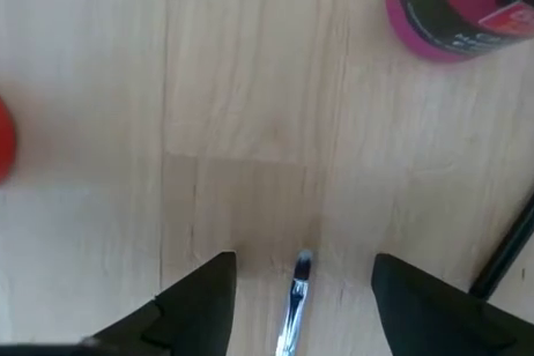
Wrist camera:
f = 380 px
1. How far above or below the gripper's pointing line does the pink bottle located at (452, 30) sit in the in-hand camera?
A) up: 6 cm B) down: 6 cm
A) up: 6 cm
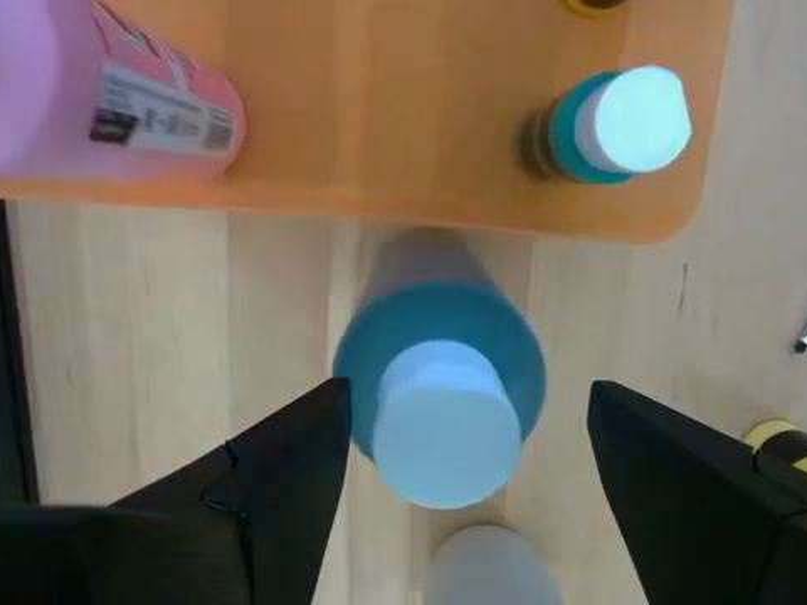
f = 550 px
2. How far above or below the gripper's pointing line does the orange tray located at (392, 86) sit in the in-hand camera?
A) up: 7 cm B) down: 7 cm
A) up: 7 cm
